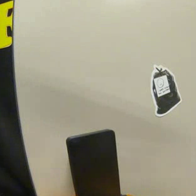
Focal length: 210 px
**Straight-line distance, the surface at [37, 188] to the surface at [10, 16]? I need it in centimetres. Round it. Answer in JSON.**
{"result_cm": 96}

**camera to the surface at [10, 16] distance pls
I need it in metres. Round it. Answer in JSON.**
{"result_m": 0.84}

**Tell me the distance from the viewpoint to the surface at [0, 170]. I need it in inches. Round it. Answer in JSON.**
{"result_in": 33}

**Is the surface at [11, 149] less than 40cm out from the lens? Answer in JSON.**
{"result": false}

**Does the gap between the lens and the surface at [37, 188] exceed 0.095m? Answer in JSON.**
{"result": true}

